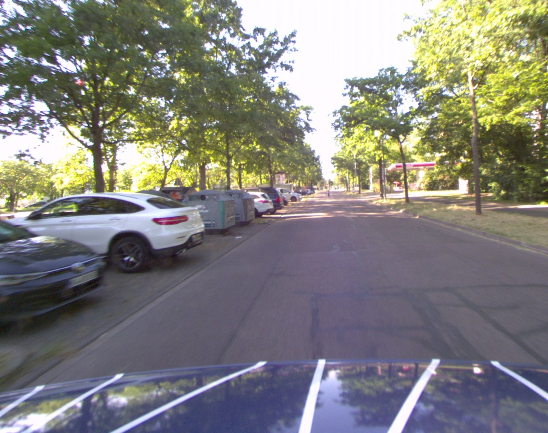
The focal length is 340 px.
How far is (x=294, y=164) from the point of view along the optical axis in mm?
61336

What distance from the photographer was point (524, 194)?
18514mm

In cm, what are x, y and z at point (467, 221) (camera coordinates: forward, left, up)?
(1145, -713, -20)

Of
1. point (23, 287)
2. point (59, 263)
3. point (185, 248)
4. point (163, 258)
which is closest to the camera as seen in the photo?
point (23, 287)

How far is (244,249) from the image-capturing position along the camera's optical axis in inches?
405

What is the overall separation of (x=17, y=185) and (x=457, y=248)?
255 ft

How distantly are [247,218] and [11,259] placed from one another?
32.9ft

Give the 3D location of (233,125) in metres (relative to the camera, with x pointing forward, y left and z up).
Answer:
(15.21, 1.67, 4.08)

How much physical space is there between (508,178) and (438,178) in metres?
27.7

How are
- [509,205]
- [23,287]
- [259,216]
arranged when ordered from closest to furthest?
[23,287], [509,205], [259,216]

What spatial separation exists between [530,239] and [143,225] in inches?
362

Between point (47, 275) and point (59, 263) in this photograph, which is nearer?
point (47, 275)

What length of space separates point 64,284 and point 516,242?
9300 millimetres

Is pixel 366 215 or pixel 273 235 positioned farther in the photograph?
pixel 366 215

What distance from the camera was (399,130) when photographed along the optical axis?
74.3 ft

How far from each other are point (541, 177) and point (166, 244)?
19.8 m

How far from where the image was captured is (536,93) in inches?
610

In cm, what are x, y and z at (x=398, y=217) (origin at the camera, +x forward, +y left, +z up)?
(1542, -606, -7)

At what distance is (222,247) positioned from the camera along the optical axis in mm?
10596

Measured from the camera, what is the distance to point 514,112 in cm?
1740

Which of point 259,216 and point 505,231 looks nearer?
point 505,231

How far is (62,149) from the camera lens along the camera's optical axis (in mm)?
25427

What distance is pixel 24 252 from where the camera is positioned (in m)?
5.27
